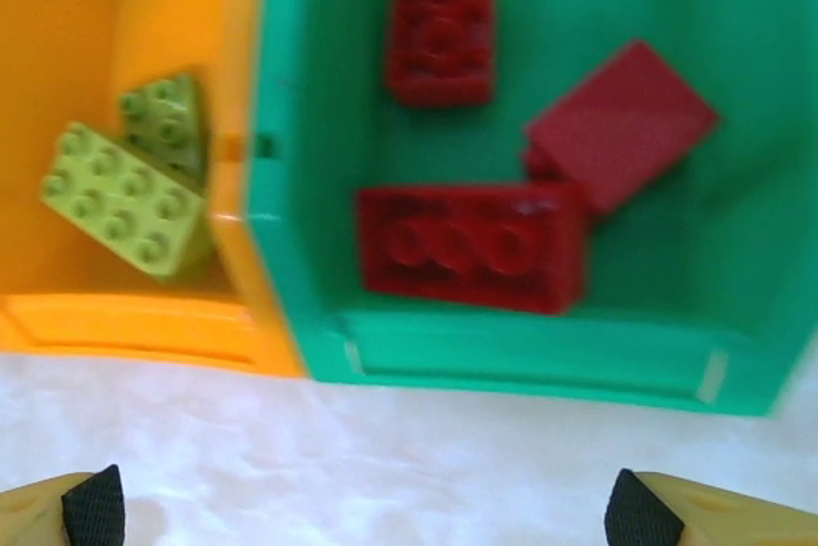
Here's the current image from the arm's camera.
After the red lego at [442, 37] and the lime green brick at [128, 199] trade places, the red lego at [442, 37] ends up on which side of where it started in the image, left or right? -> left
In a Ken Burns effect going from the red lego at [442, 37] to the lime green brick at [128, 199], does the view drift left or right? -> left
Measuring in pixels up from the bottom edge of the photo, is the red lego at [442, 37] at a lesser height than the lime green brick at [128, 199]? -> no
